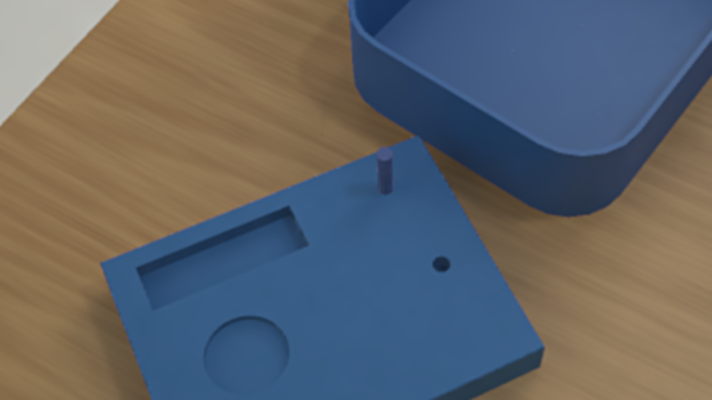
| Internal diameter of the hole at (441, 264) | 0.3 inches |
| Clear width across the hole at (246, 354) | 1.3 inches |
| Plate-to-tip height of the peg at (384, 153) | 1.0 inches |
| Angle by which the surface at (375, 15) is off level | 90 degrees |
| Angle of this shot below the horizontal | 59 degrees |
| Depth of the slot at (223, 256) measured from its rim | 0.3 inches |
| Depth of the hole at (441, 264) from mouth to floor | 0.3 inches |
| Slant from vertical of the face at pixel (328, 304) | 90 degrees |
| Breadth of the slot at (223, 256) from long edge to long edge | 0.8 inches |
